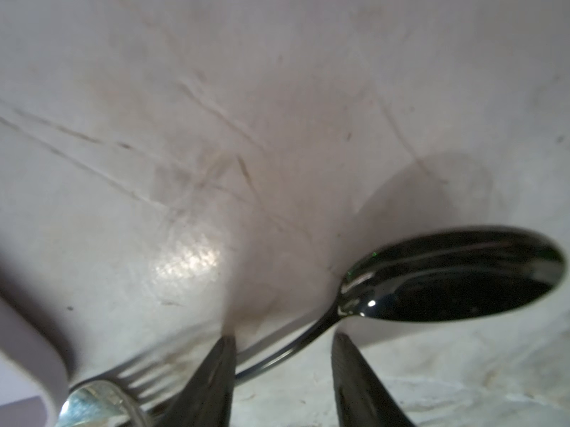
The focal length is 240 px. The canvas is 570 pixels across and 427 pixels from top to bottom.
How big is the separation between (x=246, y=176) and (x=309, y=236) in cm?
2.6

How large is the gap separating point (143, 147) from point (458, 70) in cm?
7.9

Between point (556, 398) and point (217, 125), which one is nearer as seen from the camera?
point (217, 125)

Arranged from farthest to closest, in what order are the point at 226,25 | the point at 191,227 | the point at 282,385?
the point at 282,385
the point at 191,227
the point at 226,25

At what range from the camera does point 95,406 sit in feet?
0.355

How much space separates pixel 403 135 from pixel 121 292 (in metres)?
0.100

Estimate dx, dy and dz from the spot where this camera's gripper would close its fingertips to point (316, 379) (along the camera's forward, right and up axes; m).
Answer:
(0.009, 0.013, -0.017)

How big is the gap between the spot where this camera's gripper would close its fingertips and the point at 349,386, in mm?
29

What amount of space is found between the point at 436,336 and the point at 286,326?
0.059 metres

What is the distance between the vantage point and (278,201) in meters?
0.069

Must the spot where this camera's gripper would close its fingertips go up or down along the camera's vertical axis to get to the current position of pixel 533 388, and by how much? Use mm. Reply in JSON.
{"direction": "down", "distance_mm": 24}

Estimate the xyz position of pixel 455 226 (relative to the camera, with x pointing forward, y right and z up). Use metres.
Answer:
(0.073, 0.052, -0.004)

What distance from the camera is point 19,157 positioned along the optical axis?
6.3 cm

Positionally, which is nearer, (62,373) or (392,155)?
(392,155)

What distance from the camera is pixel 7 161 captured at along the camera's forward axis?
6.3 centimetres

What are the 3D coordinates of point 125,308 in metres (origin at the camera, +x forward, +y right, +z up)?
(0.086, -0.057, -0.032)

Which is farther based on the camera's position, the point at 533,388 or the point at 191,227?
the point at 533,388

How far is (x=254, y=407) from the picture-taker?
113mm

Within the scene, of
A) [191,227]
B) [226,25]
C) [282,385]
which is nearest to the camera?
[226,25]

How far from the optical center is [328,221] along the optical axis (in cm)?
7.2

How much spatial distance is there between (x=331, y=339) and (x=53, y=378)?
0.102m

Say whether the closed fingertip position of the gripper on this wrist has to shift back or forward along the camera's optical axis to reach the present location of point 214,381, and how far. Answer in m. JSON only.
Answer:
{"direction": "back", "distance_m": 0.024}

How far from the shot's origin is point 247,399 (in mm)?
110

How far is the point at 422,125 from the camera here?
0.061m

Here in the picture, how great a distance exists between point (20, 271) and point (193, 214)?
0.207ft

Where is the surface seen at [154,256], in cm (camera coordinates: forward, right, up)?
(7.7, -4.2, -1.3)

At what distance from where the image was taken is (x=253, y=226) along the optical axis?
7.2cm
